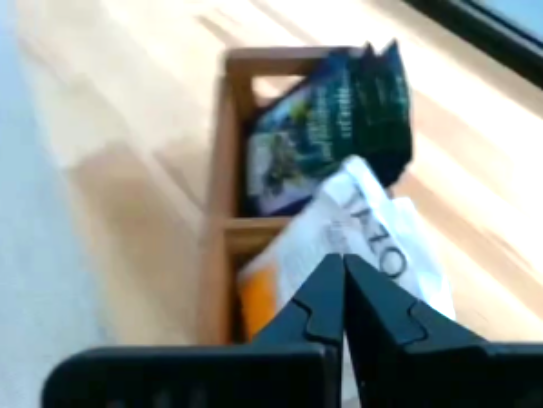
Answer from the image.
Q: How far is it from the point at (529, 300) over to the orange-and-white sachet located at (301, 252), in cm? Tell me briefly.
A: I'd say 13.1 cm.
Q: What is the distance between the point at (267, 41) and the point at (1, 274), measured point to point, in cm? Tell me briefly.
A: My estimate is 21.6 cm.
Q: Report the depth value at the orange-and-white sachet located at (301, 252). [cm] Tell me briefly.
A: Depth: 13.3 cm.
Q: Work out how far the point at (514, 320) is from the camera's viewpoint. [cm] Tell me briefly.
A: The point at (514, 320) sits about 16.9 cm away.
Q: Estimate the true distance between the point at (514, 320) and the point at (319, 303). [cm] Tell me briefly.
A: Straight line: 15.2 cm.
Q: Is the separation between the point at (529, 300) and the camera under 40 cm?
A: Yes.
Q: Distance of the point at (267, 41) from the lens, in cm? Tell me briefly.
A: The camera is 27.3 cm from the point at (267, 41).
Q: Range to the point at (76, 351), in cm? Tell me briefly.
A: About 17.7 cm.
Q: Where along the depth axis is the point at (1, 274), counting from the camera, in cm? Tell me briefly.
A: 19.6 cm, roughly.
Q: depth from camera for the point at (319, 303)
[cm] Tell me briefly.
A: I'd say 7.2 cm.
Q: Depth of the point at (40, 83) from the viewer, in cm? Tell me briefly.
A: It's about 26.0 cm away.
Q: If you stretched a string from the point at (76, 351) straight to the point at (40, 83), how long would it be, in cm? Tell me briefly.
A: About 18.0 cm apart.
